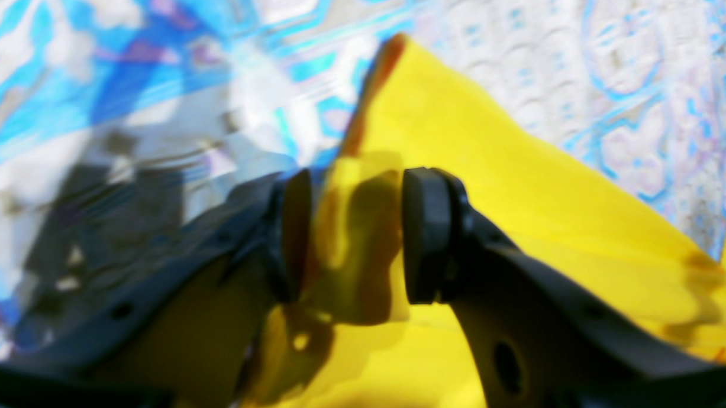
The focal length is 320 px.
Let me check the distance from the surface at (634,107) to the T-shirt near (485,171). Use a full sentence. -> Between the surface at (634,107) and the T-shirt near (485,171), the distance is 5.7 in.
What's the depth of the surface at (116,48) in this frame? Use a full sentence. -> From the look of it, the surface at (116,48) is 3.9 in from the camera.
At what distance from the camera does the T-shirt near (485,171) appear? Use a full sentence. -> Looking through the camera, the T-shirt near (485,171) is about 5.9 in away.
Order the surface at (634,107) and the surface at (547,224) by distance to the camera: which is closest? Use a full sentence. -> Between the surface at (634,107) and the surface at (547,224), the lens is nearest to the surface at (547,224).
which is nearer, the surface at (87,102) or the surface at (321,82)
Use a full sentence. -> Of the surface at (87,102) and the surface at (321,82), the shallower in depth is the surface at (87,102).
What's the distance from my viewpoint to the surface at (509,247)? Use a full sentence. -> The range from the camera to the surface at (509,247) is 3.1 in.
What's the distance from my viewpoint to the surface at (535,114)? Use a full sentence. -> From where the picture was taken, the surface at (535,114) is about 6.8 in away.
